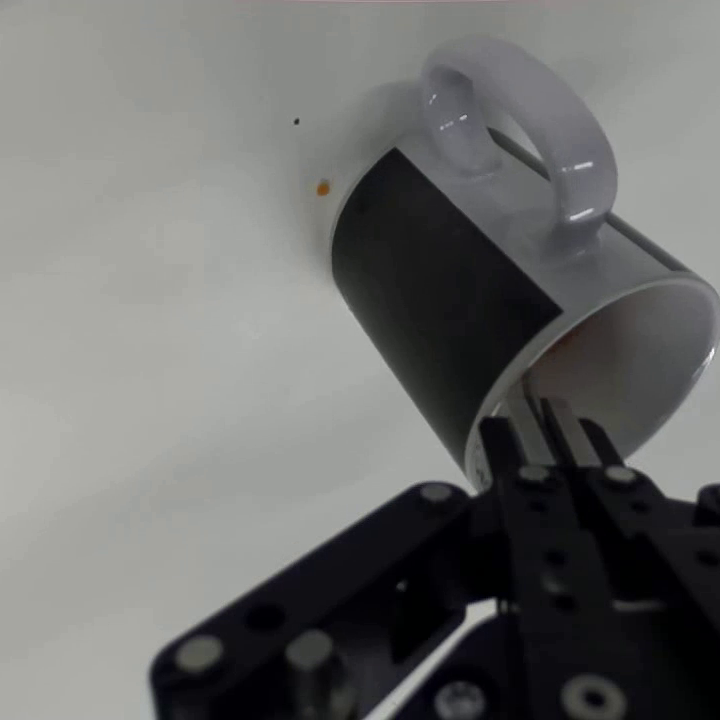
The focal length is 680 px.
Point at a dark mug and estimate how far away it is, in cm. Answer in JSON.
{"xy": [507, 288], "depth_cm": 18.0}
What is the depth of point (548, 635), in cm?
8.0
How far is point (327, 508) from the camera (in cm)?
35.1
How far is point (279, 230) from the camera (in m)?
0.229
